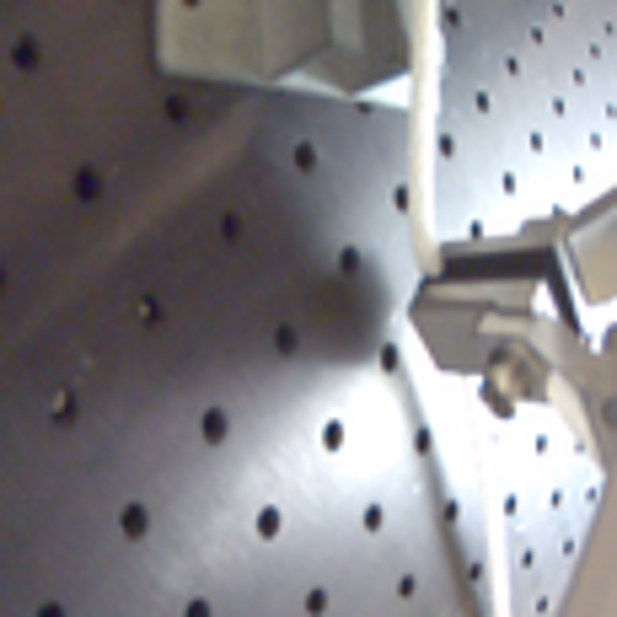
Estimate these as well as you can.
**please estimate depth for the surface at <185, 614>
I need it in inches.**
5.2 inches

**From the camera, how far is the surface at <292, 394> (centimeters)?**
14.0 centimeters

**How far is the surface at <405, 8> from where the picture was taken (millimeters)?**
122 millimeters

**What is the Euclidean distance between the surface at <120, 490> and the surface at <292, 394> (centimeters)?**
4.6 centimeters

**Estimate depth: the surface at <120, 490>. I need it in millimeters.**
115 millimeters

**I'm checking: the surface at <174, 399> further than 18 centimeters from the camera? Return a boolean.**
false

